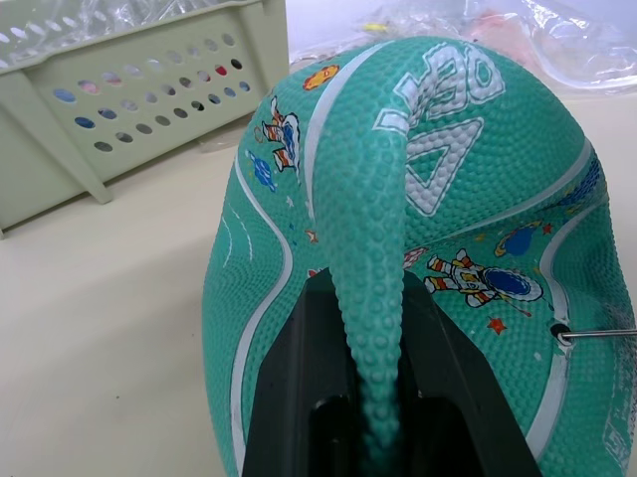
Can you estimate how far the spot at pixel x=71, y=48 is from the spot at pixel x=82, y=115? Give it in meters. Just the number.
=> 0.044
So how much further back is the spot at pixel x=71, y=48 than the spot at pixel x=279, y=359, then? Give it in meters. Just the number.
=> 0.198
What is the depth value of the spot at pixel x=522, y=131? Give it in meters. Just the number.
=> 0.097
